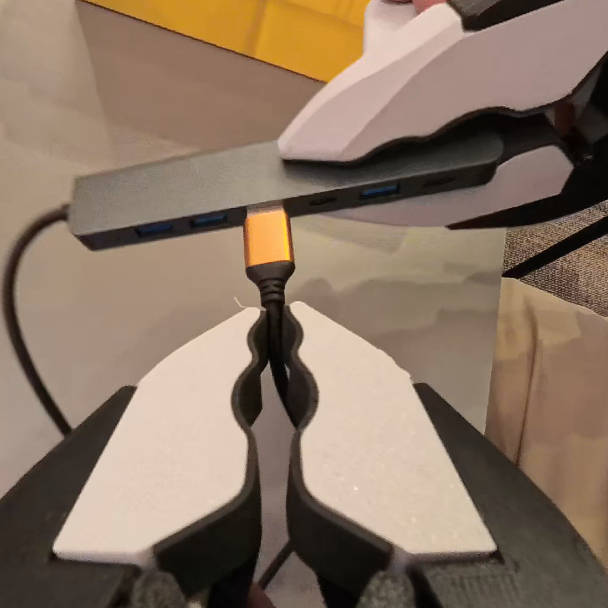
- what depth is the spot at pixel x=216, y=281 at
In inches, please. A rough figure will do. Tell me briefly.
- The estimated depth of the spot at pixel x=216, y=281 from the camera is 11 inches.
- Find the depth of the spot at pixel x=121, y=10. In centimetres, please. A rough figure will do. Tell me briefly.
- The estimated depth of the spot at pixel x=121, y=10 from the camera is 32 centimetres.
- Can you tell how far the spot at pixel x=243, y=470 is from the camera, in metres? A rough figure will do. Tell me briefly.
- The spot at pixel x=243, y=470 has a depth from the camera of 0.07 metres.
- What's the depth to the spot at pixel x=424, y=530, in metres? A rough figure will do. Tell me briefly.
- The range from the camera to the spot at pixel x=424, y=530 is 0.06 metres.
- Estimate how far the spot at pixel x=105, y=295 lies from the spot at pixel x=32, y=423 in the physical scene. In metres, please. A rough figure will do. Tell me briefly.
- Going straight from the spot at pixel x=32, y=423 to the spot at pixel x=105, y=295 covers 0.08 metres.
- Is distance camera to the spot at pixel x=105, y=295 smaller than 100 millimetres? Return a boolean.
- false
